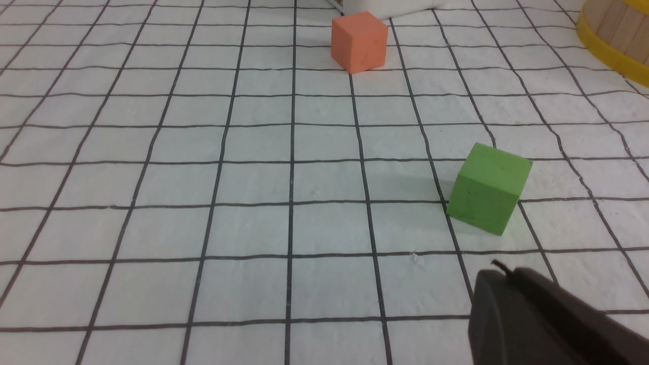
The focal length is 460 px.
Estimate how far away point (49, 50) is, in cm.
40.9
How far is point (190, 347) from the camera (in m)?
0.22
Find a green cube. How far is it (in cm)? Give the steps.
Pixel: (494, 171)
Endpoints: (473, 225), (503, 151)
Span in pixels = √((503 - 473)² + (225 - 151)²) = 80 px
Physical span ≈ 4.8 cm
Distance = focal length · physical span / span in pixels = 460 · 4.8 / 80 = 27.6 cm
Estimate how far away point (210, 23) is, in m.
0.46
